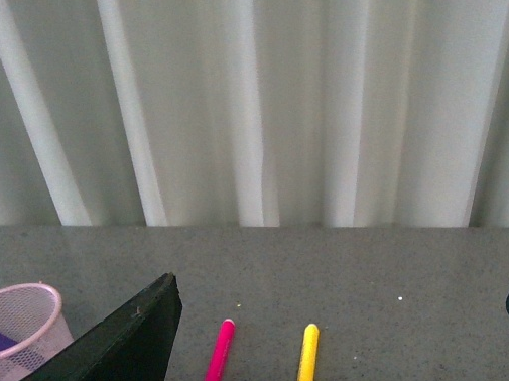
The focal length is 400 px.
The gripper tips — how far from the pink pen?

Something like 354 mm.

